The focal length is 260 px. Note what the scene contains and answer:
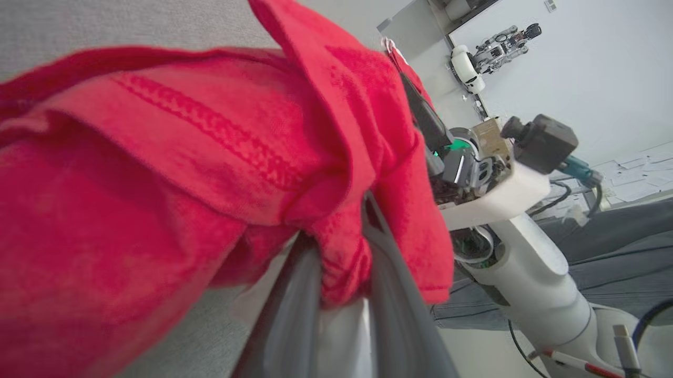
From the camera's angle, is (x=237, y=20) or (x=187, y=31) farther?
(x=237, y=20)

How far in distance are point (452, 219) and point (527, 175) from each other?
0.059 m

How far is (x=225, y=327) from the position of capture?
167 millimetres

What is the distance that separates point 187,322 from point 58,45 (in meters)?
0.176

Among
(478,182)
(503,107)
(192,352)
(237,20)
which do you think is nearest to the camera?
(192,352)

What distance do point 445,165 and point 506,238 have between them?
78mm

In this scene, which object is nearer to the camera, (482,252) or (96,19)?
(96,19)

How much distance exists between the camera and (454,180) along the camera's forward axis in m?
0.200

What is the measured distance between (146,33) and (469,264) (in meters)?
0.322

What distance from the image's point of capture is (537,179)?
0.174m

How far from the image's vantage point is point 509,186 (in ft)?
0.572

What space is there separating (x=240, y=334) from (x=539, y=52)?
4108 mm

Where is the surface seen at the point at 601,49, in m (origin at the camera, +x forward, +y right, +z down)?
(2.711, 3.006, -1.498)

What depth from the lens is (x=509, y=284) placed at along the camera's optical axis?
0.742 feet

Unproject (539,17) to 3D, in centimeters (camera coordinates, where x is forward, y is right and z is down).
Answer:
(285.2, 237.3, -191.6)

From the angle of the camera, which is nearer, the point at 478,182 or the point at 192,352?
the point at 192,352

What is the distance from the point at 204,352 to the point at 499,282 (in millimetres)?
243

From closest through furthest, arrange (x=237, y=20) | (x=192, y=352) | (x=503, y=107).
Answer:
(x=192, y=352)
(x=237, y=20)
(x=503, y=107)

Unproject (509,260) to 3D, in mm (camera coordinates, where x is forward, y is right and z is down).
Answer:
(215, 147, 67)

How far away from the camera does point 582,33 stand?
8.953 ft

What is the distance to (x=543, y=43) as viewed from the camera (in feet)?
9.577

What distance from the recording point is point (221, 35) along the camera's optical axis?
224 mm

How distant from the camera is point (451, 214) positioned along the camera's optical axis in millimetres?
190
